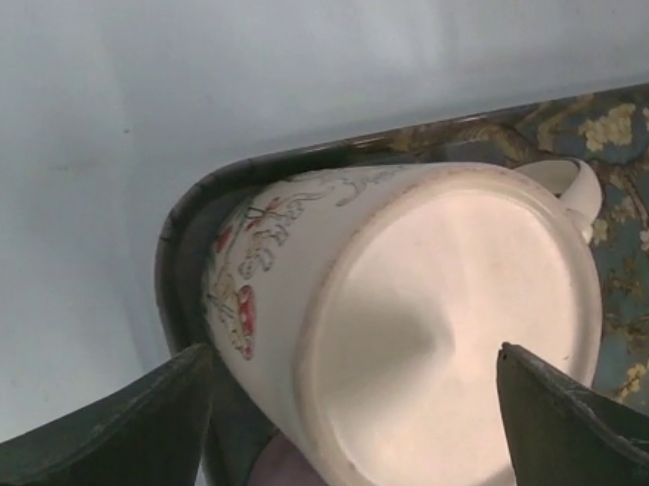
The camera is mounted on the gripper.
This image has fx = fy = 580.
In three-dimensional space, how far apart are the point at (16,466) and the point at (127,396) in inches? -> about 1.3 inches
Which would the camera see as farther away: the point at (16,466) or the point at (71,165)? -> the point at (71,165)
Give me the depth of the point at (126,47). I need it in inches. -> about 8.6 inches
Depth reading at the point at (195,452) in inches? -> about 5.2 inches
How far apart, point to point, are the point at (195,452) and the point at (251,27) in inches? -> about 6.7 inches
